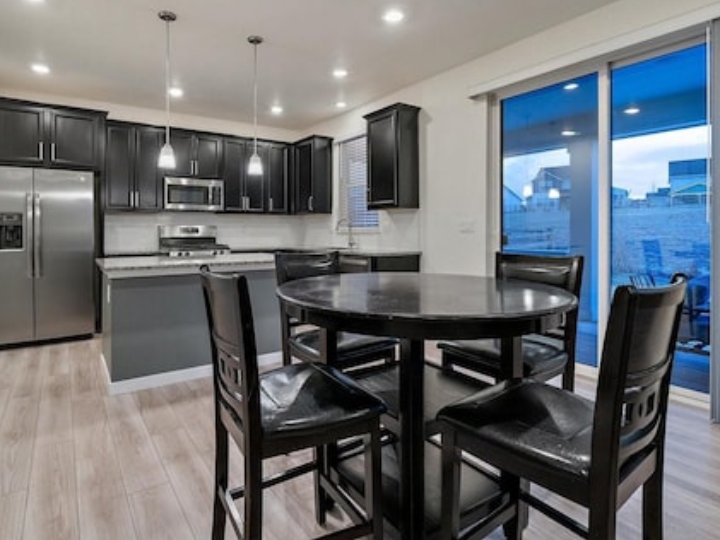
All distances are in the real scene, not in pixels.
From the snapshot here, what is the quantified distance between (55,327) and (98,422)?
7.34 feet

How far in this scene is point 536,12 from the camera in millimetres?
3084

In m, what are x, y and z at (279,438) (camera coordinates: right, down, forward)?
(-0.23, 0.46, 1.21)

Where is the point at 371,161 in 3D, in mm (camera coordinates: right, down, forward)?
(114, -1257, 4747)

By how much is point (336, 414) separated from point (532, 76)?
3303 millimetres

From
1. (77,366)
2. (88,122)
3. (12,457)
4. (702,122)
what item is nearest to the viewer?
(12,457)

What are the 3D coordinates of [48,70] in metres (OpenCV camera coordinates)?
(-3.14, -2.01, 3.84)

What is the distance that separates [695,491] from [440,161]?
317cm

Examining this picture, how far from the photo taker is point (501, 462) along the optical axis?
118 cm

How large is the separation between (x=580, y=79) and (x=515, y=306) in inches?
117

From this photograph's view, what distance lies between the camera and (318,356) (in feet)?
6.26

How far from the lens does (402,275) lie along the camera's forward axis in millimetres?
2223

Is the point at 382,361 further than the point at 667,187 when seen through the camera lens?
No

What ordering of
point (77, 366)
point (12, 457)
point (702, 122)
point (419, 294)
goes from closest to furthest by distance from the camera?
point (419, 294) → point (12, 457) → point (702, 122) → point (77, 366)

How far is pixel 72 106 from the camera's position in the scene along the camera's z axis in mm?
4256

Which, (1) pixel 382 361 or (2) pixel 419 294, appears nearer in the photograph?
(2) pixel 419 294

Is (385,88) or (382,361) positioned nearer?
(382,361)

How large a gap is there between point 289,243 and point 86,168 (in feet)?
9.78

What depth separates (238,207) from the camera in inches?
222

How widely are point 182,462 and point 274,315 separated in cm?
163

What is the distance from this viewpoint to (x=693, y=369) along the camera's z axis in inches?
130

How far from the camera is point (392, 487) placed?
5.71 ft

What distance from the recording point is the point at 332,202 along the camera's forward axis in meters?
5.88
